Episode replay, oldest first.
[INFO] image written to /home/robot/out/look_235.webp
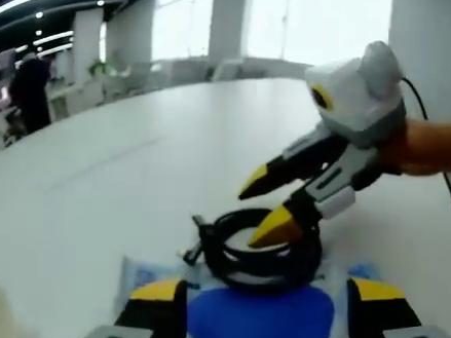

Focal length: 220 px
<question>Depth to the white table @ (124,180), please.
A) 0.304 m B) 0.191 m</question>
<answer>A</answer>
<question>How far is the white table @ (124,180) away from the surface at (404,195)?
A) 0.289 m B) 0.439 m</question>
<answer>B</answer>
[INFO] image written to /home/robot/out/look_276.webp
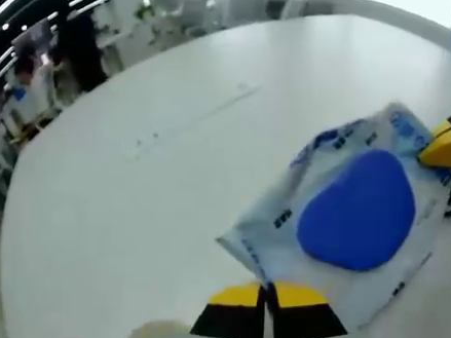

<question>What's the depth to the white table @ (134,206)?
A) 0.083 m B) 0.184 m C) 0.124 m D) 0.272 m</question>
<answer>D</answer>
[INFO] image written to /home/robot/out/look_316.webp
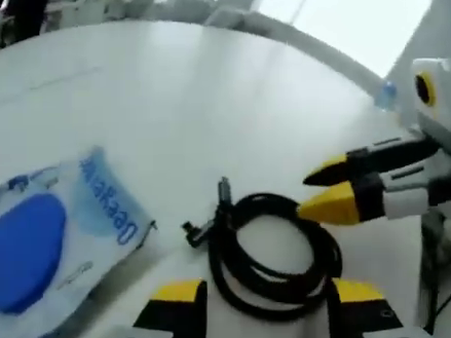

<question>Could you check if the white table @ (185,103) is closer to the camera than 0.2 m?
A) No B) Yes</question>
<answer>A</answer>
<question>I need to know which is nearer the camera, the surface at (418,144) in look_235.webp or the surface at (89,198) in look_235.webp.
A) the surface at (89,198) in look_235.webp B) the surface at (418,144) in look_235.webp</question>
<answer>B</answer>
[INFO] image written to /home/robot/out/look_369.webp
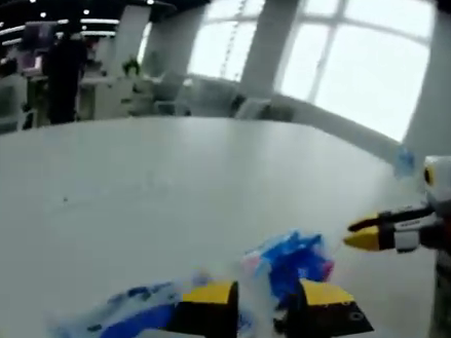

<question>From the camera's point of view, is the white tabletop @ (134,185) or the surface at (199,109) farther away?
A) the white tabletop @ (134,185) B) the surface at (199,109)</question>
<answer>B</answer>
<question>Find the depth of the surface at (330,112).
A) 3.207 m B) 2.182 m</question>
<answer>B</answer>
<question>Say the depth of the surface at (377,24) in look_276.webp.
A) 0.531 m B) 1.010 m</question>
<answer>B</answer>
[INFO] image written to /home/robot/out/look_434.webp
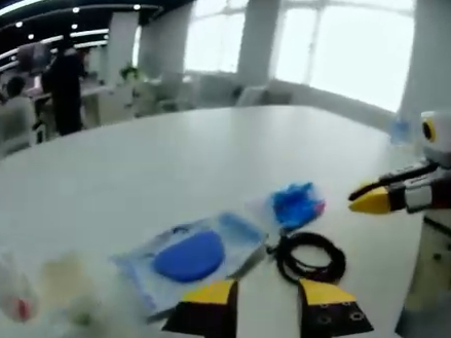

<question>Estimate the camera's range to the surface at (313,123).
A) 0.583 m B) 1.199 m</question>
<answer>B</answer>
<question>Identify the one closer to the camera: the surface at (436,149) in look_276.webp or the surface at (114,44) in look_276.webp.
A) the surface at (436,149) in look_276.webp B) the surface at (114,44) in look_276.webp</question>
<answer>A</answer>
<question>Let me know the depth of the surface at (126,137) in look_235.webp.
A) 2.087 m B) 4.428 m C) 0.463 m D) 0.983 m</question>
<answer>C</answer>
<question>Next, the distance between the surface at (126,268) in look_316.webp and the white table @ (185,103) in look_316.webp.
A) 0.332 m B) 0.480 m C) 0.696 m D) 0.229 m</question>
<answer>D</answer>
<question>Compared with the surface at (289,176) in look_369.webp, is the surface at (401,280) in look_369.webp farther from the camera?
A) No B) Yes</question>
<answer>A</answer>
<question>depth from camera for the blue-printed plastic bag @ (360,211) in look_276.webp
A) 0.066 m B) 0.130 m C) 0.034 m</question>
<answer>B</answer>
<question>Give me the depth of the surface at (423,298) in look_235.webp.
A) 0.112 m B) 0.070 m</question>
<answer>A</answer>
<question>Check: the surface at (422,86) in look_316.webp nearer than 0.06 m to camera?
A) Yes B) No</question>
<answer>B</answer>
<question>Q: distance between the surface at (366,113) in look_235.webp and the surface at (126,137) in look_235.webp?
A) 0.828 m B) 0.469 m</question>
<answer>B</answer>
